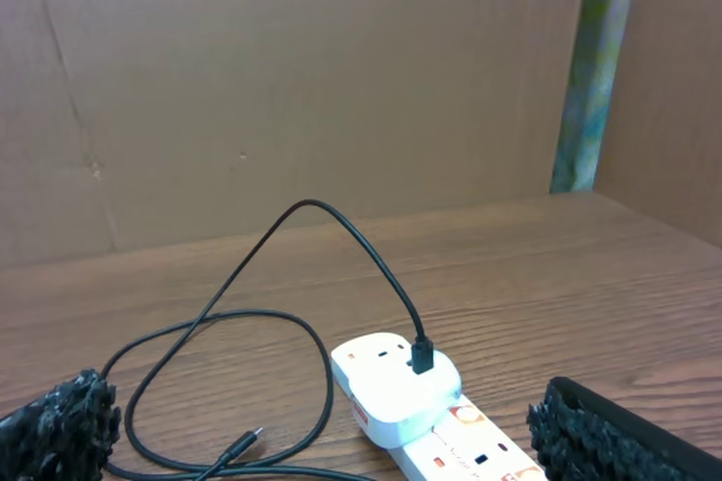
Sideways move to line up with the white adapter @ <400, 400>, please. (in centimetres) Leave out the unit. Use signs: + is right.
4.0
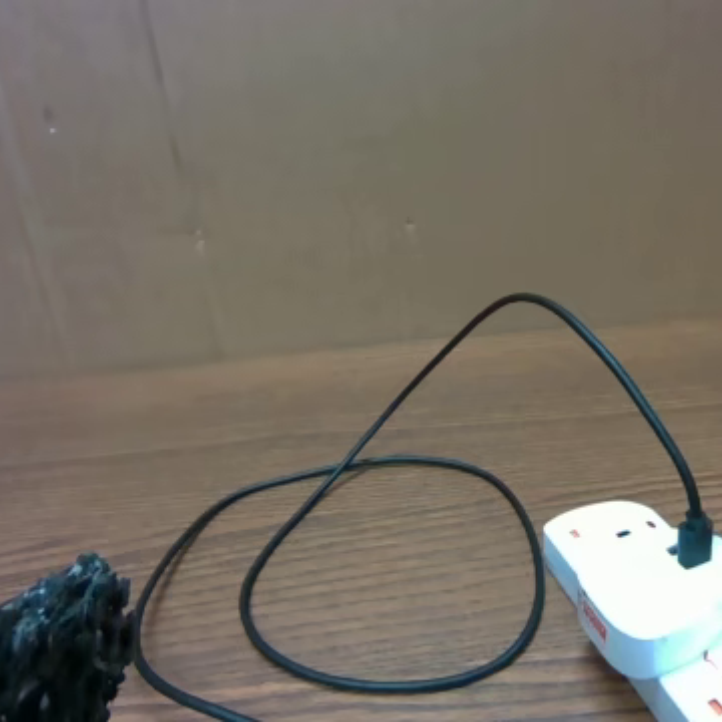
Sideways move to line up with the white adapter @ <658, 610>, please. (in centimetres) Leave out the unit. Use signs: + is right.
8.0
